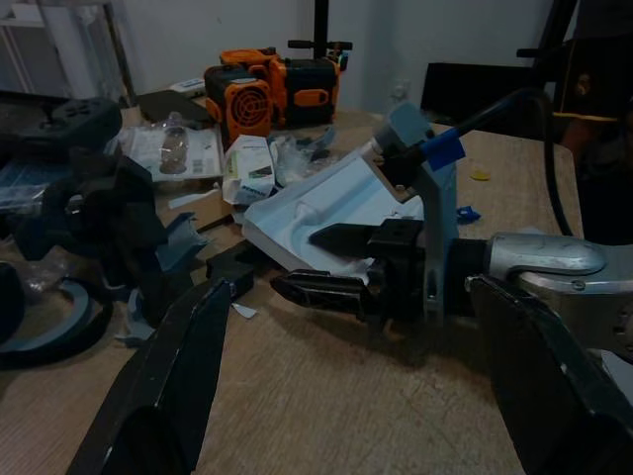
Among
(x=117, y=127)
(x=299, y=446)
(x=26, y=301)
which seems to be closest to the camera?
(x=299, y=446)

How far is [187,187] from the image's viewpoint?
0.400 meters

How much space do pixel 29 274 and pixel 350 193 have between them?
24.4cm

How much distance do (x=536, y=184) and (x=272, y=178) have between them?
28.2cm

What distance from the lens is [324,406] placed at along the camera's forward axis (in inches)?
8.61

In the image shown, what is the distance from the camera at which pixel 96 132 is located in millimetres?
357

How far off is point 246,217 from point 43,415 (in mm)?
167

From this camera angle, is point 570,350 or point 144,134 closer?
point 570,350

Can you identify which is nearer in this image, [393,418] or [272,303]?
[393,418]

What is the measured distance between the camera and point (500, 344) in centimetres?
9.1

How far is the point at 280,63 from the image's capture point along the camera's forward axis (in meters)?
0.529

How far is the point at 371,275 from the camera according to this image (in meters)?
0.239

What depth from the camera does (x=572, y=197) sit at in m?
0.411

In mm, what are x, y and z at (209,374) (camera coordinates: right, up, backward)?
(-25, -29, -85)

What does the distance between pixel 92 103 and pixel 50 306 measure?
205 mm

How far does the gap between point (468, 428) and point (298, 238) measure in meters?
0.162

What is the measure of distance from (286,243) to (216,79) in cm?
29.2

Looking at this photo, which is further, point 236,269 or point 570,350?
point 236,269

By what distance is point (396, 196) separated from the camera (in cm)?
21.6

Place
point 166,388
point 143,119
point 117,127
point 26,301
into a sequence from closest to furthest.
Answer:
point 166,388, point 26,301, point 117,127, point 143,119

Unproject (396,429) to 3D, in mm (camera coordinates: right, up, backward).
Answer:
(36, -100, -209)

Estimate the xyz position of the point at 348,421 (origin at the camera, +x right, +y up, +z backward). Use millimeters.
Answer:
(12, -97, -212)

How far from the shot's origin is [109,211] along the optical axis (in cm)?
23.9
